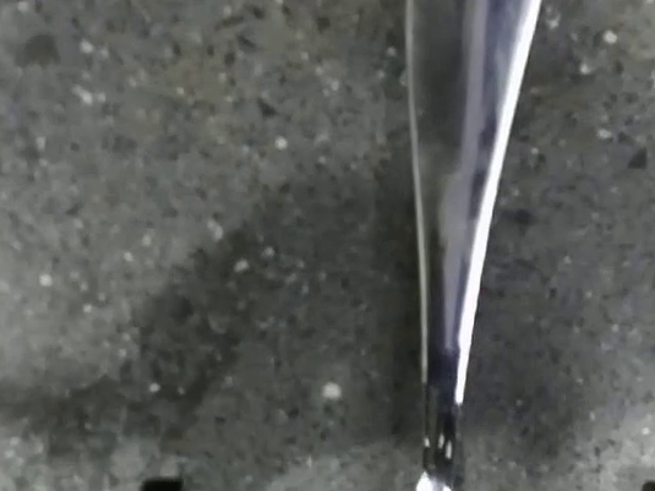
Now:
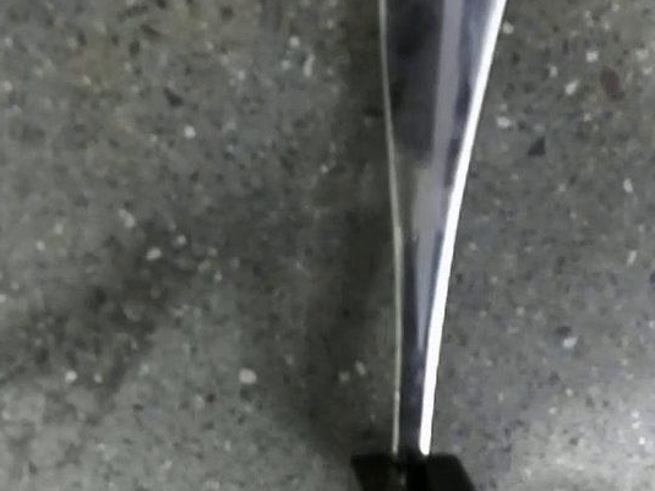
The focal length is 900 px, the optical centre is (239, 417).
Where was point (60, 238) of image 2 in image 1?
[148, 249]
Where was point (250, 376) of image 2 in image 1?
[334, 391]
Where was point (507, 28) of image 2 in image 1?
[609, 39]
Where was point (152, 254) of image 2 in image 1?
[239, 266]
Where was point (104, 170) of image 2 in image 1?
[194, 181]
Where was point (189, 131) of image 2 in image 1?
[281, 142]
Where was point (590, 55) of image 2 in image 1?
out of view
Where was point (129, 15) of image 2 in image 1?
[225, 25]
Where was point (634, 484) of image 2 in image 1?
out of view
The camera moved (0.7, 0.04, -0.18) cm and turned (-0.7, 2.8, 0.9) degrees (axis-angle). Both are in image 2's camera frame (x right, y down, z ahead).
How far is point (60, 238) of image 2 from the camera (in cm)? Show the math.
Same point in image 1: (148, 249)
Lens distortion: small
With the camera's turn undone = (148, 249) rotated by (0.7, -2.8, -0.9) degrees = (100, 238)
Shift in x = 100 - 60 = 40 px
Pixels from centre = 100 - 239 = -139 px
Depth = (focal length * move right - pixels from centre * move ahead) / shift = (900 * 0.7 - (-139) * (-0.18)) / 40 = (630 - 25.02) / 40 = 604.98 / 40 = 15.1 cm
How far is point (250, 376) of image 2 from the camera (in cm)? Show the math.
Same point in image 1: (334, 391)
Lens distortion: small
With the camera's turn undone = (334, 391) rotated by (0.7, -2.8, -0.9) degrees = (289, 379)
Shift in x = 289 - 250 = 39 px
Pixels from centre = 289 - 239 = 50 px
Depth = (focal length * move right - pixels from centre * move ahead) / shift = (900 * 0.7 - 50 * (-0.18)) / 39 = (630 - (-9)) / 39 = 639 / 39 = 16.4 cm
